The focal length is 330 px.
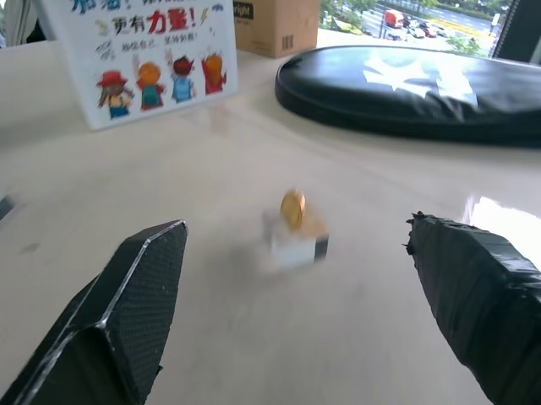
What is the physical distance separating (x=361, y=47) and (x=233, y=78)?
21.2cm

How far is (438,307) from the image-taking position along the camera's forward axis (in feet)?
0.280

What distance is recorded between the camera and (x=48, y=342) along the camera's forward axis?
0.056m

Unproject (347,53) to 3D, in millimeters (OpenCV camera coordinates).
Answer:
(115, -207, 459)

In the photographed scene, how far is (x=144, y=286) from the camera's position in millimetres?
72

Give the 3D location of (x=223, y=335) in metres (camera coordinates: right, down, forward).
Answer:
(-0.018, 0.059, 0.150)

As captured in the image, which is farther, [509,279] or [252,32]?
[252,32]

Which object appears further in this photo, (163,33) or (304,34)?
(304,34)

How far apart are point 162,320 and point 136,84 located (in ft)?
1.015

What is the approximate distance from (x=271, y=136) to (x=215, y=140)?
5.4 cm

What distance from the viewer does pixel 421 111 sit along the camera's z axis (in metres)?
0.319

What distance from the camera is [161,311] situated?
0.262ft

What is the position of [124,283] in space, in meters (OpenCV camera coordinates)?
(-0.027, 0.016, 0.065)

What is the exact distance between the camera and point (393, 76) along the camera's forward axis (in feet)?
1.252

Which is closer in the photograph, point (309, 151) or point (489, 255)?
point (489, 255)

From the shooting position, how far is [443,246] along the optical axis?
8.5 cm

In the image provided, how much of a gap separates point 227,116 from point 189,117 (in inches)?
1.60

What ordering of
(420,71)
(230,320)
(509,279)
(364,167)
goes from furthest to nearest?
(420,71) > (364,167) > (230,320) > (509,279)

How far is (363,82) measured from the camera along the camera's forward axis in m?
0.365

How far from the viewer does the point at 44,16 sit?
0.271 m

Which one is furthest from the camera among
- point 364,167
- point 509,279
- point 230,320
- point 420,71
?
point 420,71

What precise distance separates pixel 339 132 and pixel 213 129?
0.412 feet

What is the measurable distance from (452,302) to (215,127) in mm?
298
